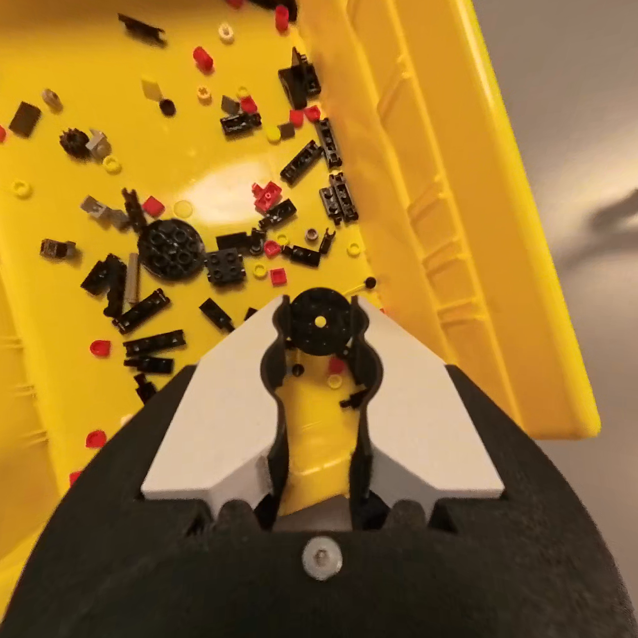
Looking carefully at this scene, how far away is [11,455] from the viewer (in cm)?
14.0

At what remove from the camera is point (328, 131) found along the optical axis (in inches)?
7.62

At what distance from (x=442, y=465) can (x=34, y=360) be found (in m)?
0.19

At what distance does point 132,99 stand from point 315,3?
0.11 m

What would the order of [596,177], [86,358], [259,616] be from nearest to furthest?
1. [259,616]
2. [86,358]
3. [596,177]

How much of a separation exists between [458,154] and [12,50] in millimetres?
227

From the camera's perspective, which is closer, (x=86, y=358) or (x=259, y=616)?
(x=259, y=616)

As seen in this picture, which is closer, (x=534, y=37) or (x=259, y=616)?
(x=259, y=616)

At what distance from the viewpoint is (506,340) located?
0.362 feet

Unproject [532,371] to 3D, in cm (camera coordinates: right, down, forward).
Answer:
(6.8, 1.7, 10.3)

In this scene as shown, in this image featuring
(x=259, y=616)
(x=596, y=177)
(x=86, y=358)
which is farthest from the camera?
(x=596, y=177)

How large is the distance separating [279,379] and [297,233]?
0.352 ft

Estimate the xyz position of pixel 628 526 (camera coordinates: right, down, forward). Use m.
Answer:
(0.195, 0.132, 0.198)

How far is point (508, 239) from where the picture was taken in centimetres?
10.1

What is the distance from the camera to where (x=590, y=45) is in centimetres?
23.5

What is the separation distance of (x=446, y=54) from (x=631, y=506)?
27.3 centimetres

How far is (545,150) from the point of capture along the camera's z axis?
0.22 m

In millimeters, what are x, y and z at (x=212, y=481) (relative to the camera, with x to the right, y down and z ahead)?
(-21, 32, 63)

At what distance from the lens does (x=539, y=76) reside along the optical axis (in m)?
0.23

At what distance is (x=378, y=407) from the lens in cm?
8.0

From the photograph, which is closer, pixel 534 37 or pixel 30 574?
pixel 30 574

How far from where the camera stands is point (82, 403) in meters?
0.16

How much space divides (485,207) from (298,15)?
178mm
